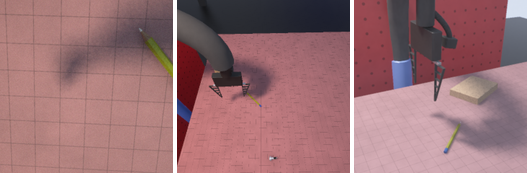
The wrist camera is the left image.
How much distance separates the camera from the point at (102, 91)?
19.9 cm
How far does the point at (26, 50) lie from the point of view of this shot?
19.3 cm
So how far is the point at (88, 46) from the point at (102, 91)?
4.5 cm
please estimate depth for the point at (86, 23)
18.8 cm
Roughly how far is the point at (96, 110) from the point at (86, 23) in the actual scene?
8.5 cm
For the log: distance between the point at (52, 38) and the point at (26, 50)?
2.7 cm
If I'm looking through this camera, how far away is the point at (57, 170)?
21.6 cm
